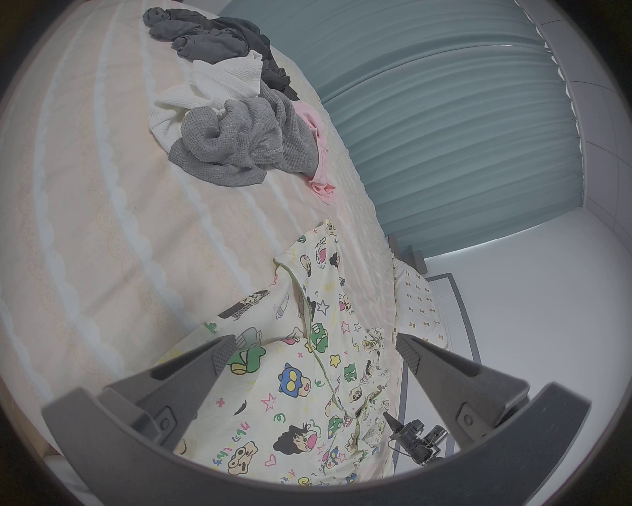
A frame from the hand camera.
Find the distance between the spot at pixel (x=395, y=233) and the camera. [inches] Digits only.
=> 61.3
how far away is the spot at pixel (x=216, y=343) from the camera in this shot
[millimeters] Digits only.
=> 73
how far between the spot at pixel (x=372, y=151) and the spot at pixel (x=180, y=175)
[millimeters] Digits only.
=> 1402
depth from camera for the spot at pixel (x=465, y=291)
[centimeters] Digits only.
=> 100.2
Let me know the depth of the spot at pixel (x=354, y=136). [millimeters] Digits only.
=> 1163
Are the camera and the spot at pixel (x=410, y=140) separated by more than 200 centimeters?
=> no
